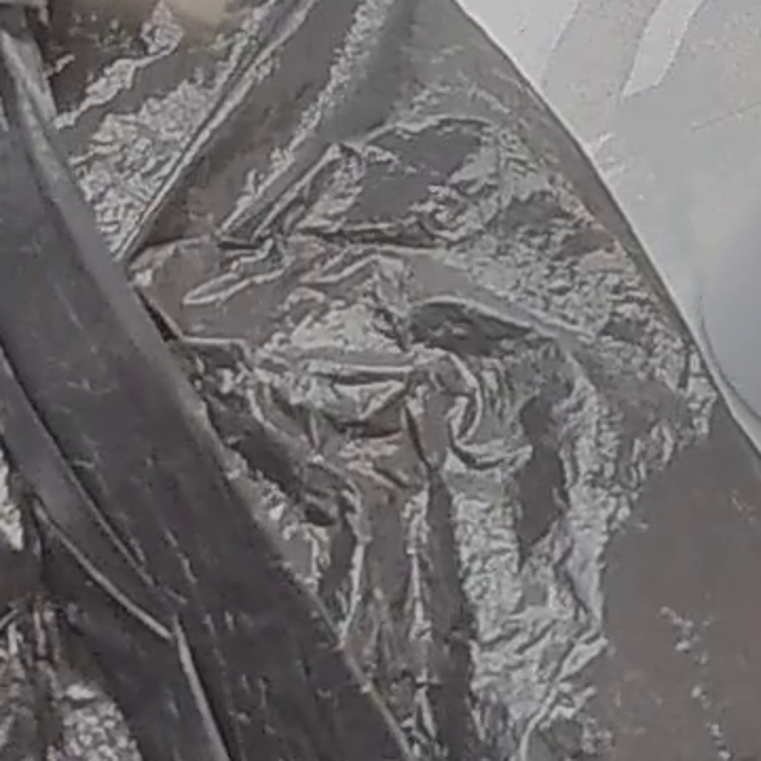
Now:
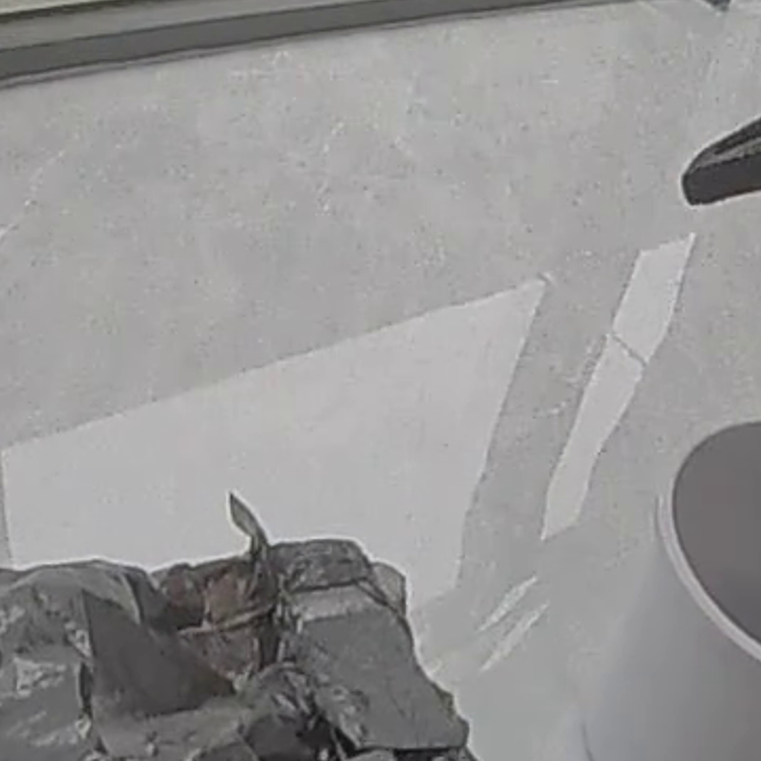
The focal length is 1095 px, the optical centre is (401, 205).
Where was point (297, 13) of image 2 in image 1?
out of view
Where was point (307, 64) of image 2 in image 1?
out of view
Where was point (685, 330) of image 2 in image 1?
out of view
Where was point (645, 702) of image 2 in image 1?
out of view
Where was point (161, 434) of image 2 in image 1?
out of view
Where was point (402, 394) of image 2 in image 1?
out of view
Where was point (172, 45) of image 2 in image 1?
out of view
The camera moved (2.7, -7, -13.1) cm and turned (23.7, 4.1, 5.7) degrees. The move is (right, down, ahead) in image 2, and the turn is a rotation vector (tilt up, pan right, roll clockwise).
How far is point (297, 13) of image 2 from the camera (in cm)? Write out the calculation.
Same point in image 1: out of view, so can't triangulate
Depth: about 159.6 cm
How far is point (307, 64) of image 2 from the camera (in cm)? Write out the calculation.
Same point in image 1: out of view, so can't triangulate
Depth: about 155.7 cm
